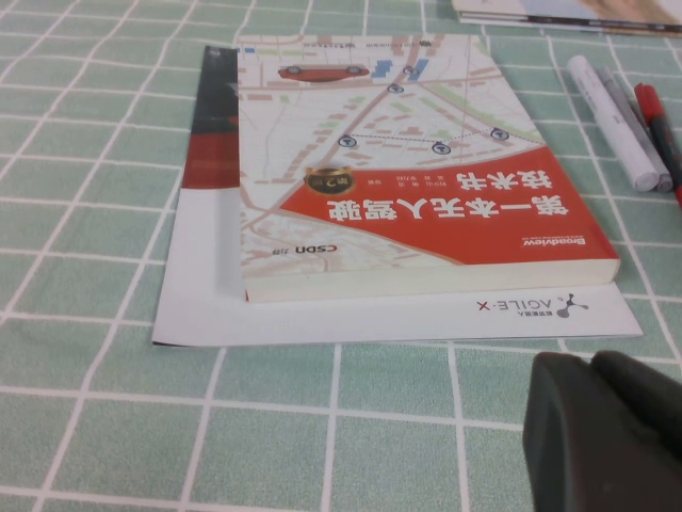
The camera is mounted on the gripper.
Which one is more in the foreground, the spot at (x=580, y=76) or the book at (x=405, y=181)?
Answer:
book at (x=405, y=181)
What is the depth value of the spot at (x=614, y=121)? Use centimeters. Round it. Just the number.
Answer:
41
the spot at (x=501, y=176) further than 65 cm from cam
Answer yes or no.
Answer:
No
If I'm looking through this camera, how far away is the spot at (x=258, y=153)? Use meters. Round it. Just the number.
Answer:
0.40
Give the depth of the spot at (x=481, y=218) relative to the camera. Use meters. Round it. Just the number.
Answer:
0.34
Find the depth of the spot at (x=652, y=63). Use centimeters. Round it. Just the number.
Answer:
50
